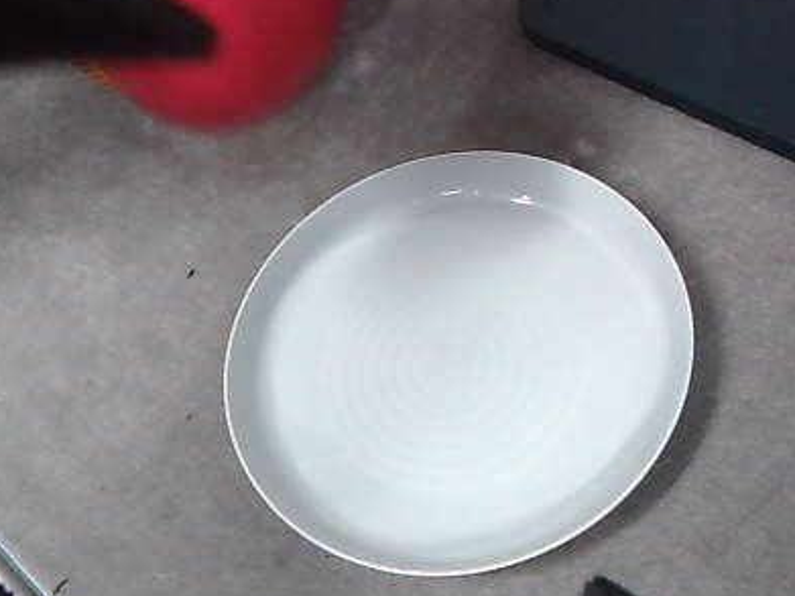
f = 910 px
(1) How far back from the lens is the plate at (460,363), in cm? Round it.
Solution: 37 centimetres
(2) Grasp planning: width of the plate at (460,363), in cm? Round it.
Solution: 19 centimetres
